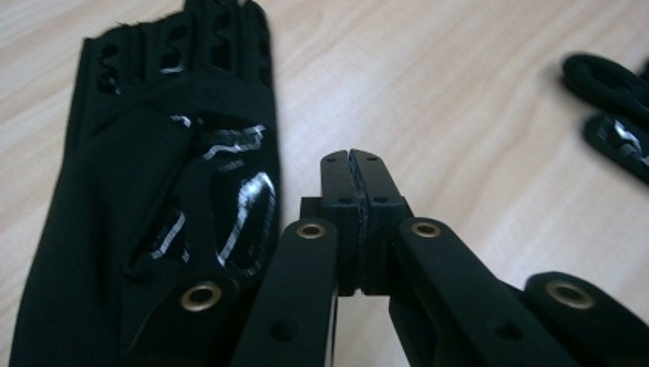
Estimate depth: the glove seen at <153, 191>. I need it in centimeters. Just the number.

14.1

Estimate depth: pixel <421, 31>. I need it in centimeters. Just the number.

18.7

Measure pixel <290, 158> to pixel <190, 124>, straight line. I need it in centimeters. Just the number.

5.0

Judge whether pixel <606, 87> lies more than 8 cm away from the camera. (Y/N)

Y.

